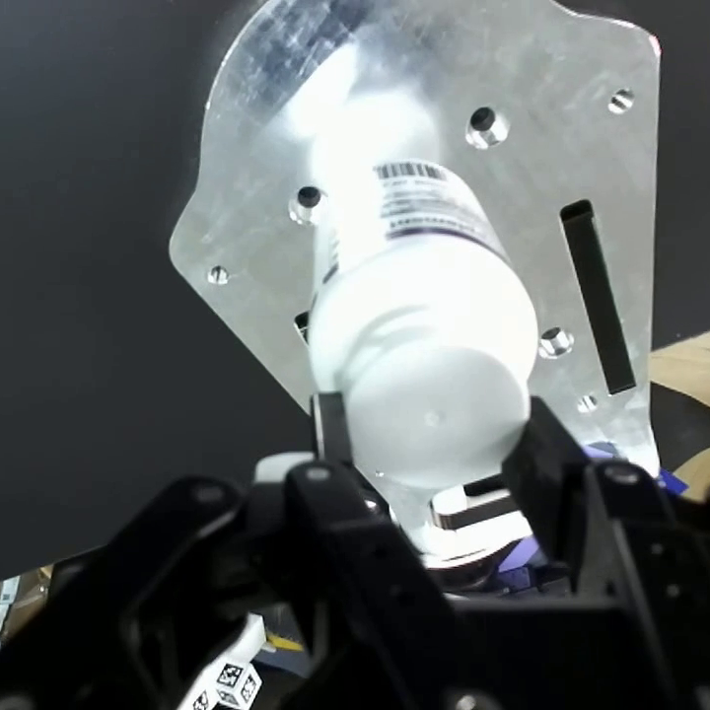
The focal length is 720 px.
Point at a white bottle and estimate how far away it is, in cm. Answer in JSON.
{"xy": [421, 336], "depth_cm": 15.2}
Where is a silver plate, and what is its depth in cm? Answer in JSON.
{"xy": [522, 57], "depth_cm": 24.6}
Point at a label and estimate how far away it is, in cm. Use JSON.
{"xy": [412, 200], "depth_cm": 18.8}
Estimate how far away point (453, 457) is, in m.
0.16
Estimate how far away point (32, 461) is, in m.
0.37
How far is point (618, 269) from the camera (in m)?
0.29
